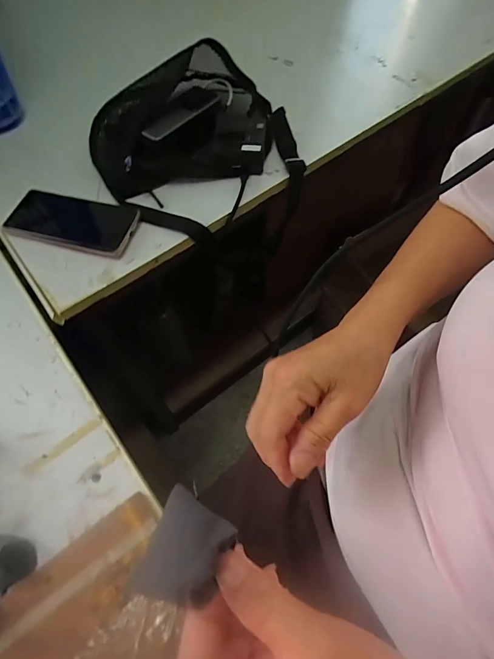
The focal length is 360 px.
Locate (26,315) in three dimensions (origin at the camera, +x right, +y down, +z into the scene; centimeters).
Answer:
(-24.9, -1.5, 40.9)

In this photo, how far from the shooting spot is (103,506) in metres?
0.316

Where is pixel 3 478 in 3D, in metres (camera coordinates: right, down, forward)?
(-0.219, 0.134, 0.326)

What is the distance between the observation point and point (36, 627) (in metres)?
0.267

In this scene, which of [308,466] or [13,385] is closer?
[308,466]

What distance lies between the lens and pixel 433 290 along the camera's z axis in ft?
0.937

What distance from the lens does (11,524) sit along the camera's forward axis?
0.307m

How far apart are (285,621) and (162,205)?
0.454m

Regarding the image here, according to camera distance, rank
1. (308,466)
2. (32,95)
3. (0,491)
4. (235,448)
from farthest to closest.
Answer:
1. (235,448)
2. (32,95)
3. (0,491)
4. (308,466)

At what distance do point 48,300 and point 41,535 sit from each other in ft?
0.790

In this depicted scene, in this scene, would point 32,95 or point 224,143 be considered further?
point 32,95

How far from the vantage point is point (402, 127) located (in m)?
0.790

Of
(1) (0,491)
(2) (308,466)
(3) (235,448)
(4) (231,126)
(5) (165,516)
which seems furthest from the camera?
(3) (235,448)

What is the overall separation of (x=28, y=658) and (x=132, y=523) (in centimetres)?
10.5

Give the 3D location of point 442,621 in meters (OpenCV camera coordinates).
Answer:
(0.125, 0.187, 0.232)

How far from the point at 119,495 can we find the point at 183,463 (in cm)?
75.6

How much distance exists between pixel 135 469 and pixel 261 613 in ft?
0.712

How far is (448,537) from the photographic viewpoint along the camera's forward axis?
219 millimetres

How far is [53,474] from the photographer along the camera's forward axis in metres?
0.328

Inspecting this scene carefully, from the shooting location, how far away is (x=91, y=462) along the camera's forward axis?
1.093ft

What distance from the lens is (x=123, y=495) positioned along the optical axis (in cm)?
32.0

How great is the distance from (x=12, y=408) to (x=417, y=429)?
0.369 meters

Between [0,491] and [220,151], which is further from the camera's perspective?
[220,151]
